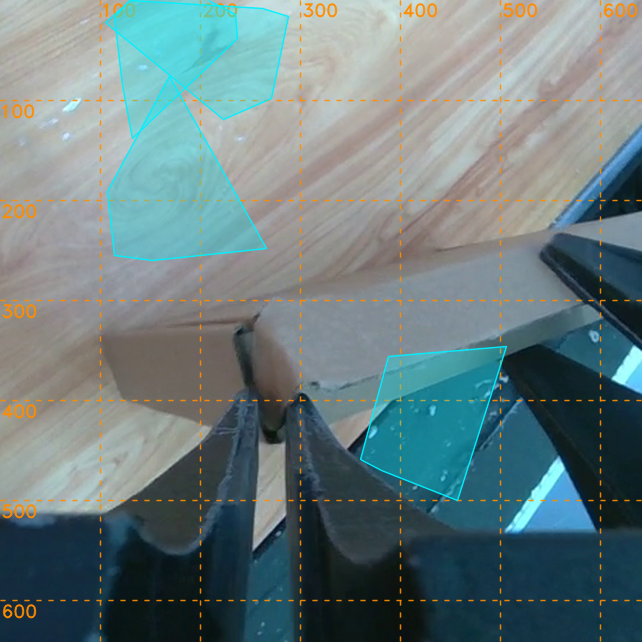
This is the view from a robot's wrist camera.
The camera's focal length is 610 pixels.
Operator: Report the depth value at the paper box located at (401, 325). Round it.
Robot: 0.16 m
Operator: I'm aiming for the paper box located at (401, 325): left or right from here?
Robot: right
